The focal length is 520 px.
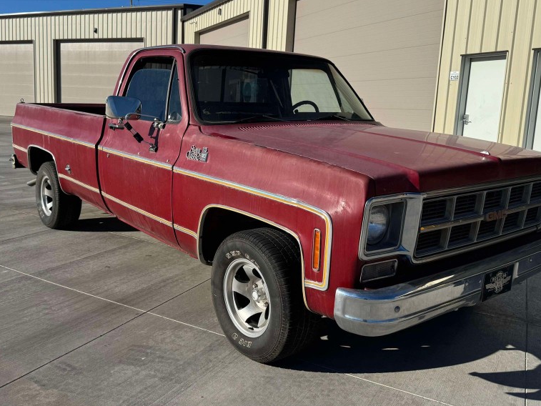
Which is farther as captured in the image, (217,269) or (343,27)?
(343,27)

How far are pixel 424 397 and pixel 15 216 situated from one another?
5.31 meters

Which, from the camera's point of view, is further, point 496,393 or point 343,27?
point 343,27

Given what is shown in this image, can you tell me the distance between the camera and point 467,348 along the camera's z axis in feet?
11.4

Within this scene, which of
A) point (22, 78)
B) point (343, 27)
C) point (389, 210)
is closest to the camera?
point (389, 210)

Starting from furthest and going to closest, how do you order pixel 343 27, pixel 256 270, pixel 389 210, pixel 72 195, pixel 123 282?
pixel 343 27 > pixel 72 195 > pixel 123 282 > pixel 256 270 > pixel 389 210

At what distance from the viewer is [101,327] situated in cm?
344

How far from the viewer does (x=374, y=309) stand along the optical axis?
2.45 metres

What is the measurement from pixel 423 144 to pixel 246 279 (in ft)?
4.57

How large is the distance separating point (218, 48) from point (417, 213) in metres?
2.14

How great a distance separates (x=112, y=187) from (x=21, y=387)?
196 centimetres

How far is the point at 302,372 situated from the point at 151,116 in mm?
2201

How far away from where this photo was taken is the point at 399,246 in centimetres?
258

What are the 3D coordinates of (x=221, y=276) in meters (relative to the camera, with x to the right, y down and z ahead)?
(-0.30, 0.45, 3.18)

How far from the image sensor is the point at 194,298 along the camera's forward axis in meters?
3.98

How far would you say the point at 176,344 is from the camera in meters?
3.27

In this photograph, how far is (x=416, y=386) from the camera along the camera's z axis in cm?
299

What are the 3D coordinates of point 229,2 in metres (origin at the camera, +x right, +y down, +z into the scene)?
(-1.30, -6.40, 16.28)

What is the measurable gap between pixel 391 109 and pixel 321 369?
8.37m

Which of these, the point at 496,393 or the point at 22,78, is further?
the point at 22,78

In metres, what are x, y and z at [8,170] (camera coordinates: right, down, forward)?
(-5.16, -0.64, 9.90)

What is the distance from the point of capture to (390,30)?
1028 centimetres

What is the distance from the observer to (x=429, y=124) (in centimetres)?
973
